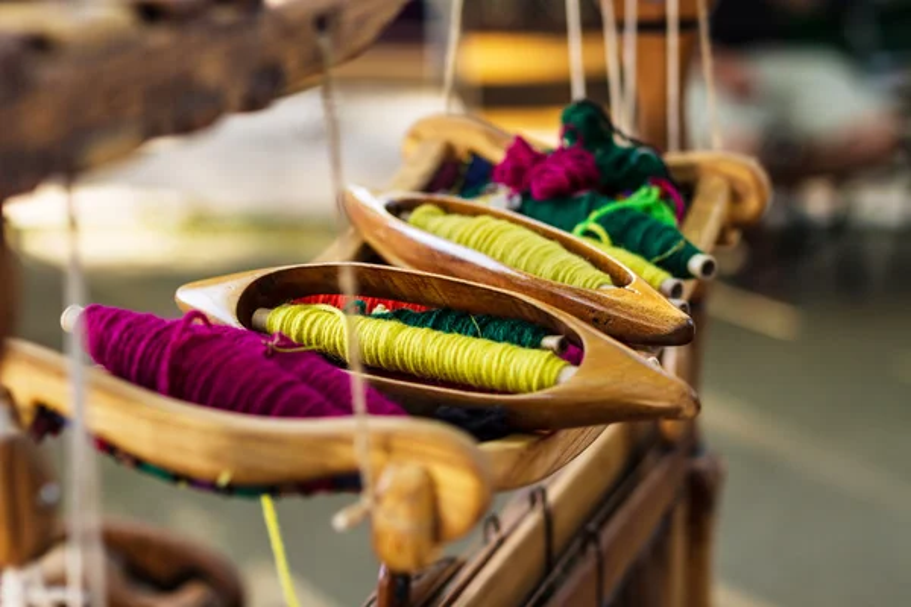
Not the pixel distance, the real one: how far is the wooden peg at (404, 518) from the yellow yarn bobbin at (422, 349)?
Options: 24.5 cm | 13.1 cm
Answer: 13.1 cm
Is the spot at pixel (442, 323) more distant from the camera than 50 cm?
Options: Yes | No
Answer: Yes
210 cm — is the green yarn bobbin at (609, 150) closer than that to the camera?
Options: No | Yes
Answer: Yes
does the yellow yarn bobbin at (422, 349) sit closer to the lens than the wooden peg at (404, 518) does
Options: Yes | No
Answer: No
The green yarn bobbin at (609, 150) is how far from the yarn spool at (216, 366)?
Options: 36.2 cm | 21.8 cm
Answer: 36.2 cm
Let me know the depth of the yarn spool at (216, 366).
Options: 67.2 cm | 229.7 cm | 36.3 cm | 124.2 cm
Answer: 67.2 cm
